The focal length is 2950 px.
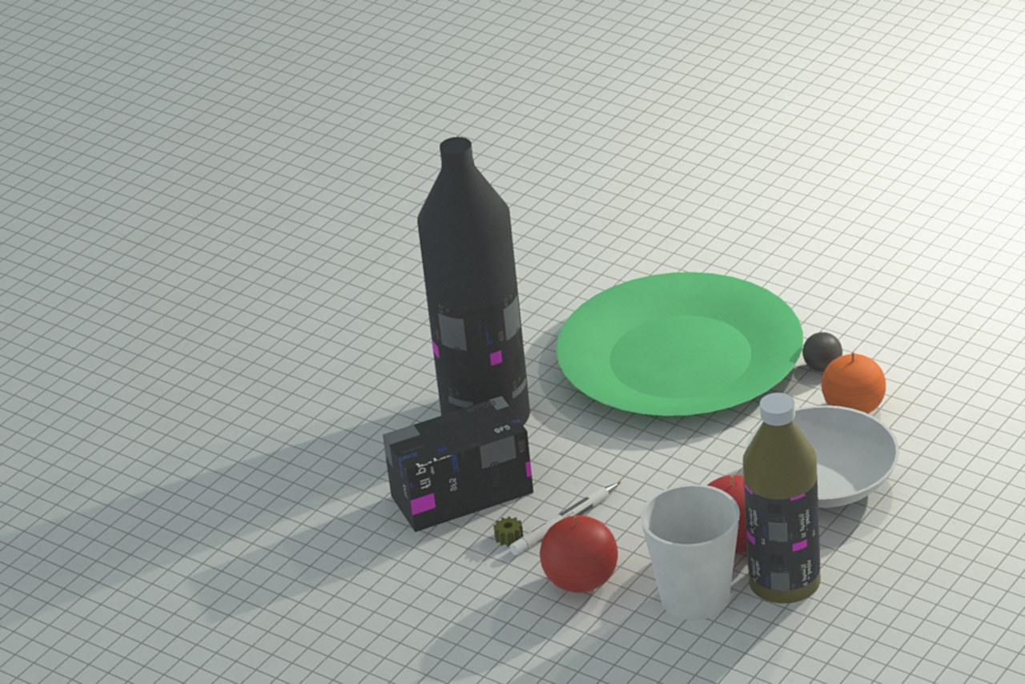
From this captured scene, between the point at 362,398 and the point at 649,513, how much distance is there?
0.436m

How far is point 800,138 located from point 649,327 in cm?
39.4

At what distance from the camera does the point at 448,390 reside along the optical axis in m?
2.856

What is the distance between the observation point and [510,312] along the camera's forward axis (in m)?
2.810

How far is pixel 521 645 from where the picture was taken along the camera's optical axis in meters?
2.625

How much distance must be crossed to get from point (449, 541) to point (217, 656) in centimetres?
25.1

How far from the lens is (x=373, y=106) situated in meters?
3.416

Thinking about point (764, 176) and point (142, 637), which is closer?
point (142, 637)

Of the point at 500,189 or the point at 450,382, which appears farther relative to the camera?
the point at 500,189

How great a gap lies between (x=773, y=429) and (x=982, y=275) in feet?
1.847

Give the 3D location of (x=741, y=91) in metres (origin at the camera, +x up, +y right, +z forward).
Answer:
(0.286, 0.262, 3.373)

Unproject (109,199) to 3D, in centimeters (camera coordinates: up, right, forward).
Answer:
(15.9, -45.0, 329.9)

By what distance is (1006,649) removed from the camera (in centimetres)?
256.6

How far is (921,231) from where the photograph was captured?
3109mm

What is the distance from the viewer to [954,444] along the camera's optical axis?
9.209 ft

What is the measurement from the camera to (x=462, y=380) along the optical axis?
9.306 ft

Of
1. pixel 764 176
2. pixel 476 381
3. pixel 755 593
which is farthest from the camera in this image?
pixel 764 176
